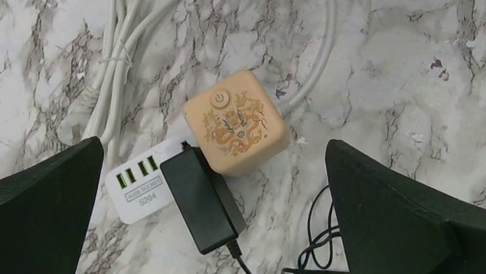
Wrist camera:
### In the real world, how wide is the black adapter? (in cm)
3.9 centimetres

### Give me the direct distance from the black adapter at 211,212 to the white power strip at 138,188. (in cm)
8.6 centimetres

### Which is the far one, the black adapter or the white power strip at 138,188?
The white power strip

### Work out how long the black adapter is. (in cm)
7.0 centimetres

